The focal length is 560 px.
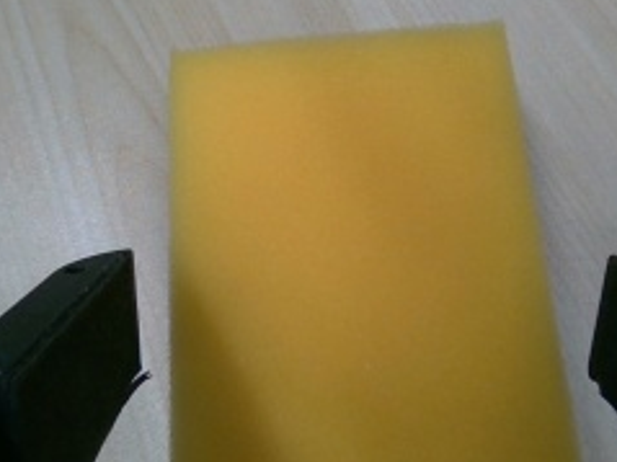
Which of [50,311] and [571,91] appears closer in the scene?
[50,311]

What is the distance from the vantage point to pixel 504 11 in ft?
0.486

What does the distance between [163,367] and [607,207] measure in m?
0.113

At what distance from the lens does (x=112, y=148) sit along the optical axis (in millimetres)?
147

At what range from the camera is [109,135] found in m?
0.148

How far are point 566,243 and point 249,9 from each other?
10.3 centimetres

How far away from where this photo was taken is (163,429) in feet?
0.424

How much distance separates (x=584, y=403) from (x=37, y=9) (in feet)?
0.574

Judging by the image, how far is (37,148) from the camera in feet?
0.486

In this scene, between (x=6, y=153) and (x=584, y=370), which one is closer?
(x=584, y=370)

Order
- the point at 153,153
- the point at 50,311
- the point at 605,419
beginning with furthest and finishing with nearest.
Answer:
1. the point at 153,153
2. the point at 605,419
3. the point at 50,311

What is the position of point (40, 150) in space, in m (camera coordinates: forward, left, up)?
(0.148, 0.071, 0.021)

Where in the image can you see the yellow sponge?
(362,303)

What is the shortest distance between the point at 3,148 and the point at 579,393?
155 millimetres

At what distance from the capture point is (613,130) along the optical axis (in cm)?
13.9

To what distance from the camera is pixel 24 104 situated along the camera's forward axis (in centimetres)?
15.2

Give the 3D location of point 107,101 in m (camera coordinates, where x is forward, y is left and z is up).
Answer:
(0.150, 0.054, 0.035)

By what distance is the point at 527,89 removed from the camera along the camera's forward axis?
0.468ft
